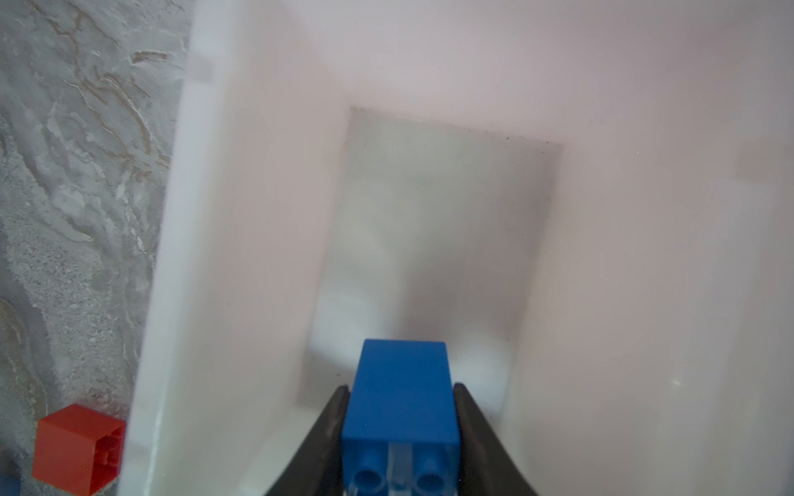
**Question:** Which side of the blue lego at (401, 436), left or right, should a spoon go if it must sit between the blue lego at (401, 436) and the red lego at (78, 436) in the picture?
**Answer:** left

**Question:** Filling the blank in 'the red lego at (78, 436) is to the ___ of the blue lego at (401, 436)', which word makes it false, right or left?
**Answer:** right

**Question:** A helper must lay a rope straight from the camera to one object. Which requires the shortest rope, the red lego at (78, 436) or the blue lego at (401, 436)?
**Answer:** the blue lego

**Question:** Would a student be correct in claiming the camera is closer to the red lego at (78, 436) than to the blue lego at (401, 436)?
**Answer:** no

